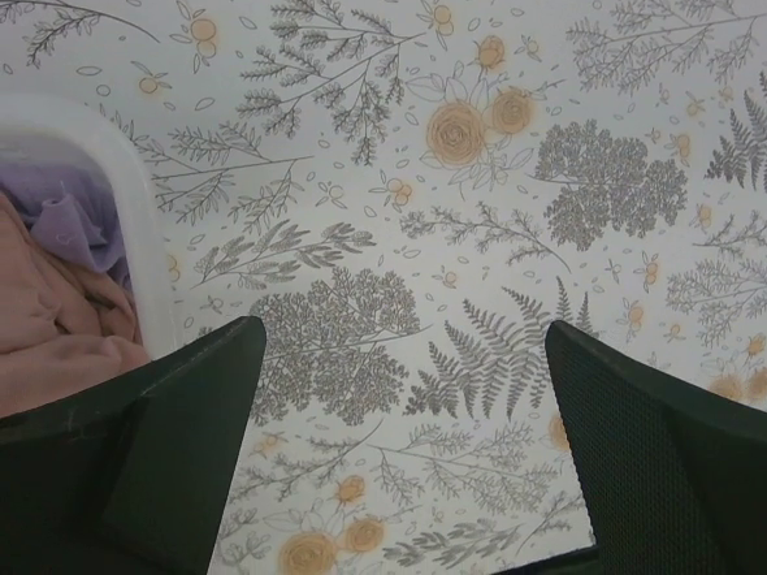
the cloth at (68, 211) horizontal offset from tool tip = 13.3cm to the left
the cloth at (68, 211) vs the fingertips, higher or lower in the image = higher
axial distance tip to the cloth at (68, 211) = 6.3cm
